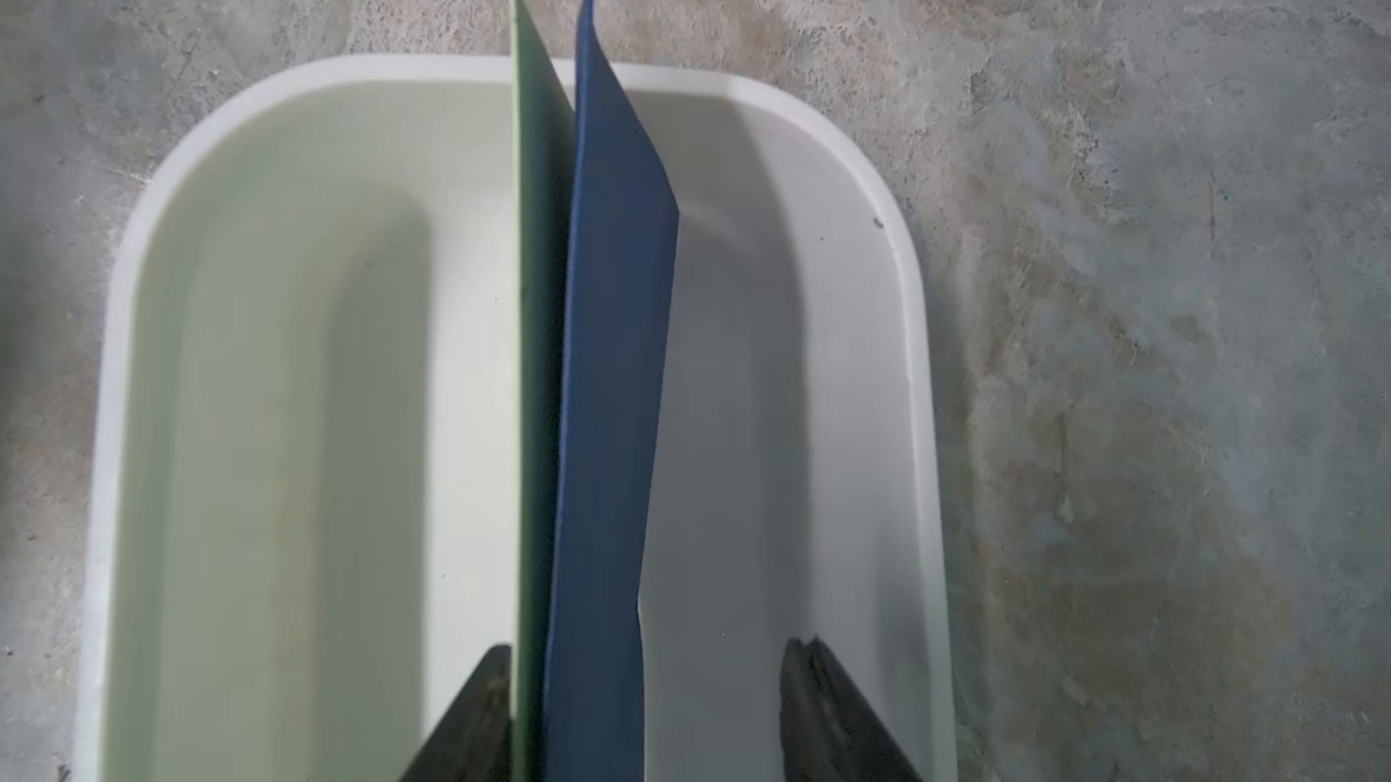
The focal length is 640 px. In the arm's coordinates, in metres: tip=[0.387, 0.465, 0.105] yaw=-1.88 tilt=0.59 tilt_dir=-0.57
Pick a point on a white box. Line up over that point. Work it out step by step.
White box: at (912, 341)
Spot straight below the gripper: (594, 531)
Error right in the picture ≈ 0.067 m
Error up in the picture ≈ 0.050 m
Picture right, in the arm's axes = (cos(yaw), sin(yaw)) = (cos(-1.88), sin(-1.88)) = (-0.304, -0.953)
Picture up, in the arm's axes = (-sin(yaw), cos(yaw)) = (0.953, -0.304)
Move = error right * picture right + error up * picture up = 0.067 * (-0.304, -0.953) + 0.050 * (0.953, -0.304) = (0.027, -0.079) m
Target = tip + move = (0.387, 0.465) + (0.027, -0.079) = (0.414, 0.386) m
Distance to move = sqrt(0.027^2 + (-0.079)^2) = 0.083 m
Lined up before the move (within 0.02 m)? 0.083 >= 0.02, so no
